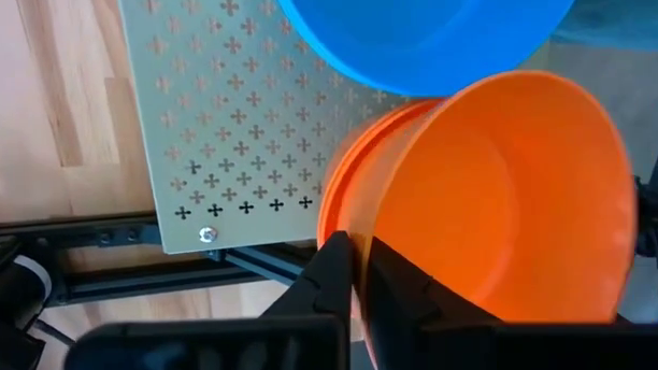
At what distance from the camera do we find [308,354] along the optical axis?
3.6 centimetres

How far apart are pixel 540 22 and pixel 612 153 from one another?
5.7 cm

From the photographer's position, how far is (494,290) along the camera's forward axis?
15.9 cm

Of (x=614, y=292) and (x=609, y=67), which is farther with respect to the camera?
(x=609, y=67)

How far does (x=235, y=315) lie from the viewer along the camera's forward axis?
14.20 inches

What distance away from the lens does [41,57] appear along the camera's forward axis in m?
0.252

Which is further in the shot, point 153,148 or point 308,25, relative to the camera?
point 153,148

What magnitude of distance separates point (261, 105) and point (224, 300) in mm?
249

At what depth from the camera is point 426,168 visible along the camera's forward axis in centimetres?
13.8

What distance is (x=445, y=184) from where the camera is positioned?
14.5 centimetres

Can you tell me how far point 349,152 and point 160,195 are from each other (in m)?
0.100

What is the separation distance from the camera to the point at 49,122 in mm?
267

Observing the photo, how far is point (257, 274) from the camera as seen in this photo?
1.079 ft

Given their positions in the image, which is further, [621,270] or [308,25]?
[621,270]

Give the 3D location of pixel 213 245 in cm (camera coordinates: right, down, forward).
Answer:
(-6.3, 3.3, 18.8)

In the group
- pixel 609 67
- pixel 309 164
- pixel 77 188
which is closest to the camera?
pixel 309 164

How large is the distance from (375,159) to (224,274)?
0.825 ft

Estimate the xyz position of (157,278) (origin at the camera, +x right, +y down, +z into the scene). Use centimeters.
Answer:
(-15.5, 8.4, 31.1)

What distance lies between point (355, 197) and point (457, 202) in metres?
0.056

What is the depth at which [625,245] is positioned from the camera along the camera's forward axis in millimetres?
137

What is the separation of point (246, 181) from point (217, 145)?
0.023m

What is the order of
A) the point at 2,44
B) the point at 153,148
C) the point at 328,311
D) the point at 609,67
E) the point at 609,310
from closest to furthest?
the point at 328,311, the point at 609,310, the point at 153,148, the point at 2,44, the point at 609,67

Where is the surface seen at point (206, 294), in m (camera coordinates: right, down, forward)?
(-0.120, 0.107, 0.341)
